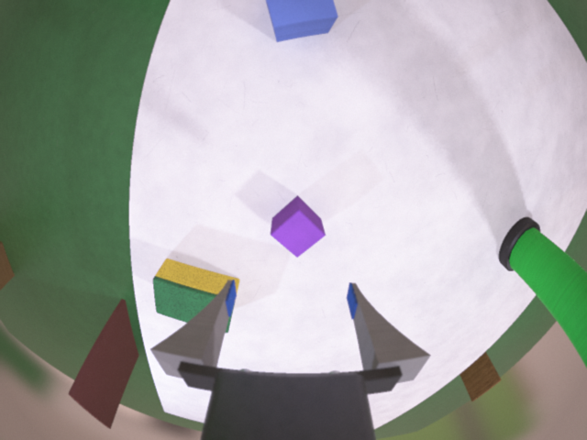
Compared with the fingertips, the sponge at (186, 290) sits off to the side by 4 inches left.
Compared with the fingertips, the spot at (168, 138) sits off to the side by 5 inches left.
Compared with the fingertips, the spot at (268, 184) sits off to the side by 1 inch left.
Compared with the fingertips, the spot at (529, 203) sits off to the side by 14 inches right.
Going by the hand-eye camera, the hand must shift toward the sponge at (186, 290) down.
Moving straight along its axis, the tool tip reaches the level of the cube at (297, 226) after 3 inches.
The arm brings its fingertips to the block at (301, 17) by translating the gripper 0 inches right, 7 inches up and 2 inches forward.
